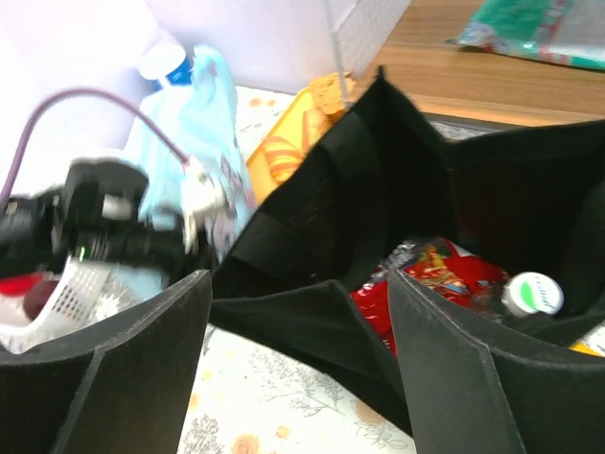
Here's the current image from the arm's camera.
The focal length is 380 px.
**I need to know: is the surface at x=433, y=340 over 0.2 m from the camera? Write 1 for yes and 0 for no.**
0

**hey which is further back, the surface at x=437, y=264 or the surface at x=484, y=209**
the surface at x=437, y=264

**Tell me the distance from the viewpoint to the surface at x=213, y=338. Measure in meters. A rough figure will do.**
0.56 m

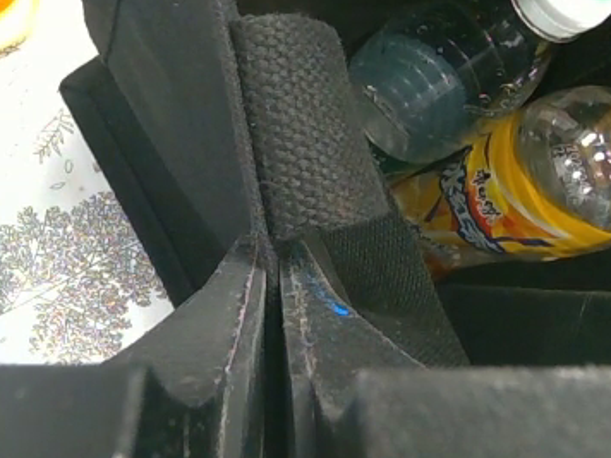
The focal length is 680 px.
**I need to know: is the surface at x=419, y=196 over 0.22 m from the camera? Write 1 for yes and 0 for no.**
1

**hey which is further back, the surface at x=601, y=124 or the surface at x=234, y=265**
the surface at x=601, y=124

**Tell me the distance from the viewpoint to the surface at x=606, y=266. Measure in meters. A rough figure will do.**
0.27 m

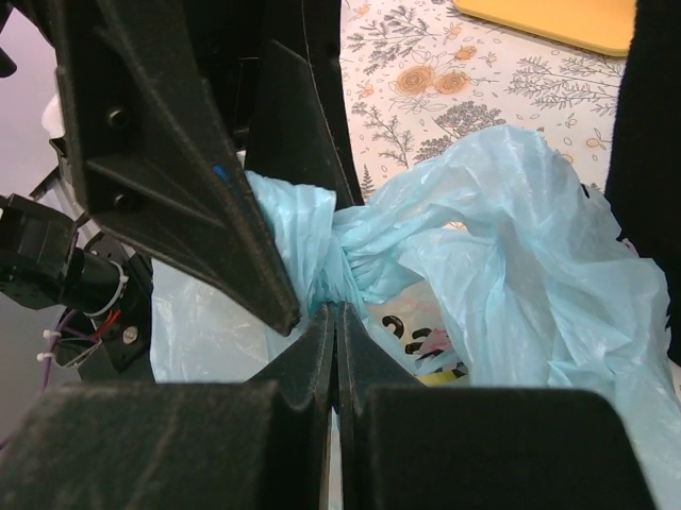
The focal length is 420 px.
**I need to know: is the surface at x=354, y=192 over 0.3 m from the camera? Write 1 for yes and 0 for no.**
0

**hey which is further back, the surface at x=112, y=478 or the surface at x=328, y=100**
the surface at x=328, y=100

**Tell me the distance from the viewpoint to the surface at x=355, y=207. Measure in meters. A rough figure will do.**
0.14 m

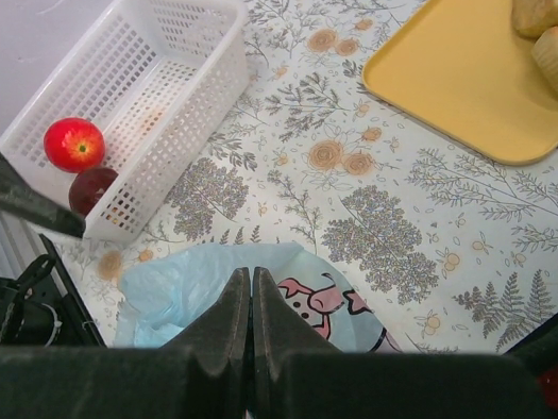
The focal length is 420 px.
**I need to know: is the surface at x=20, y=141 over 0.3 m from the camera? Write 1 for yes and 0 for no.**
1

**hey which is further back, the surface at x=492, y=47 or the surface at x=12, y=116**
the surface at x=12, y=116

**Tell me the distance from the viewpoint to the surface at x=65, y=247. Measure in meters. A rough figure will do.**
0.57 m

